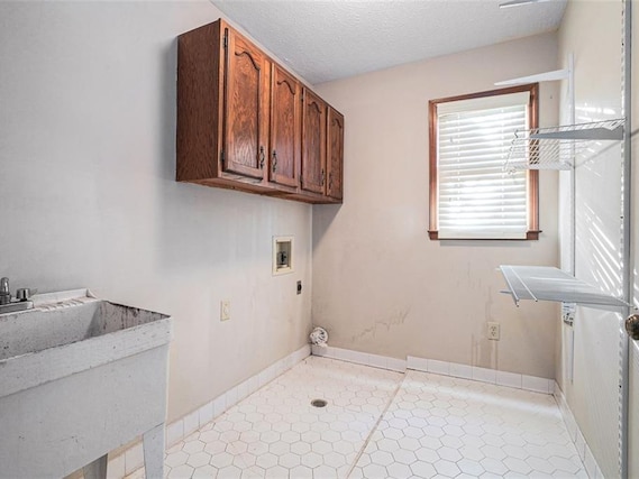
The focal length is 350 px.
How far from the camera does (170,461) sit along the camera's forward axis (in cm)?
161

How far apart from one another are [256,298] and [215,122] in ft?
3.97

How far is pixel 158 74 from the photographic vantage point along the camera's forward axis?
1.68 m

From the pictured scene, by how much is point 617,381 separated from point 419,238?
61.8 inches

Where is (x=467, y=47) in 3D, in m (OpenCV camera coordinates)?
(1.05, -1.37, 2.50)

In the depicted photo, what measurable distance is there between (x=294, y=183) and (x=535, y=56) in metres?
1.83

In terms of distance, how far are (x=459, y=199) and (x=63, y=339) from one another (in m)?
2.48

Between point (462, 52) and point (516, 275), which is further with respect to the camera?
point (462, 52)

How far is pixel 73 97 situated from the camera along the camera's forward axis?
4.43 ft

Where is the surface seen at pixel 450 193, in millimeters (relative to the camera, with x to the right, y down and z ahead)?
(986, -346, 2632)

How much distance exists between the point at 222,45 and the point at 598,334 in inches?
82.3

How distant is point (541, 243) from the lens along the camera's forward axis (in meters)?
2.34

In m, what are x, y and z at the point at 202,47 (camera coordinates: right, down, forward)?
(-0.57, -0.93, 1.68)

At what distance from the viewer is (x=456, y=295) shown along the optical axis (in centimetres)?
258

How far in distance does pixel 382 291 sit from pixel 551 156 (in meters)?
1.46

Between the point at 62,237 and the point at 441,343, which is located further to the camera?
the point at 441,343

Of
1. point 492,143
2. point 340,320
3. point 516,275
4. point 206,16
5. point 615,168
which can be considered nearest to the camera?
point 615,168

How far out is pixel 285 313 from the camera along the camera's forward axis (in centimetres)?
270

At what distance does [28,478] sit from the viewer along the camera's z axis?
0.81 m

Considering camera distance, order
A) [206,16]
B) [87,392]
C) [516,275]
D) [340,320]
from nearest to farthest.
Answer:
1. [87,392]
2. [516,275]
3. [206,16]
4. [340,320]

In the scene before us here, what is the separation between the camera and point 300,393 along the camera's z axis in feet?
7.60

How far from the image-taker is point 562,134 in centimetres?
130

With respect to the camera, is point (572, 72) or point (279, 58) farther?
point (279, 58)
